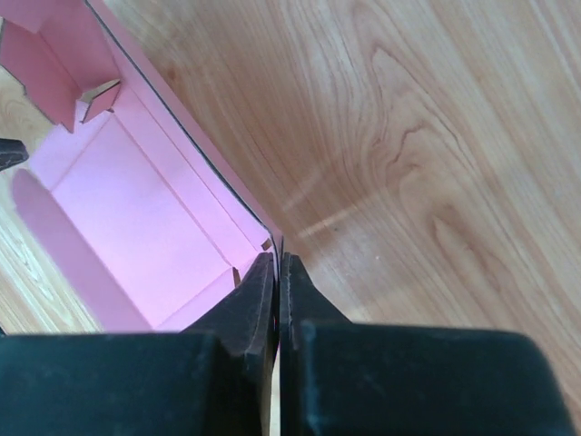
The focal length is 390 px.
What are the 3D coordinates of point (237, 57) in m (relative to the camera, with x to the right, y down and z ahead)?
(-0.027, -0.081, 0.196)

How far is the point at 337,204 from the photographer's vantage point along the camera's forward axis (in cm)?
20.3

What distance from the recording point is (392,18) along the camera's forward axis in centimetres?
17.0

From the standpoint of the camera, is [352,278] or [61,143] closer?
[352,278]

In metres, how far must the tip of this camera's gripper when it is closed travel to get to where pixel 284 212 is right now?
0.07

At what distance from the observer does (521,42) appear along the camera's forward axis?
0.521ft

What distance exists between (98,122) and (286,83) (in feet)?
0.39

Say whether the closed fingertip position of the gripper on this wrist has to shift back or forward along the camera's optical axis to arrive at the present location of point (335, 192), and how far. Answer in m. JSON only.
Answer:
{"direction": "forward", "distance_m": 0.053}

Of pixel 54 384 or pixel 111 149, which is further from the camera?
pixel 111 149

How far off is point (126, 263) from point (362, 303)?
0.15 meters

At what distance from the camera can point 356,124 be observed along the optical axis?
0.19 m

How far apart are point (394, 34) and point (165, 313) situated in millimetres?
210

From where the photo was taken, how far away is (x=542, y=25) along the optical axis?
0.509 ft

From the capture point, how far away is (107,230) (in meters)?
0.25

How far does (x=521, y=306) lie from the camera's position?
190 millimetres

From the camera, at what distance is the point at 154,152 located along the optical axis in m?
0.22

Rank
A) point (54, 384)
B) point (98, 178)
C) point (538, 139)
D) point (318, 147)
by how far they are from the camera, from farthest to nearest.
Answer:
point (98, 178), point (318, 147), point (538, 139), point (54, 384)

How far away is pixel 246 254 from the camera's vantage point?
222 millimetres

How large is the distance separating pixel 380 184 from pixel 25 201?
244 millimetres

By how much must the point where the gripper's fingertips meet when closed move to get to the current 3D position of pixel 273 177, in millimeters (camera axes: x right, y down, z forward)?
(2, -39, 60)

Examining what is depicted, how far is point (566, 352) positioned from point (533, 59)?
0.14m

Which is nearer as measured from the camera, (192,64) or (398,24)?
(398,24)

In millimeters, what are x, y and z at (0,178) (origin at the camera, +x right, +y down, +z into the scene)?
(-213, -29, 276)

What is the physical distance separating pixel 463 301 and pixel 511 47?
0.386 feet

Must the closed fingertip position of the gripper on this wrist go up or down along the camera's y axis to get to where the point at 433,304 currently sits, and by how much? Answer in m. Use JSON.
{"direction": "down", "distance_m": 0.028}

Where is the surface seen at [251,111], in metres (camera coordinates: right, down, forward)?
(-0.020, -0.056, 0.202)

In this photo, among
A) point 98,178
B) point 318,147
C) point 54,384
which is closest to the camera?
point 54,384
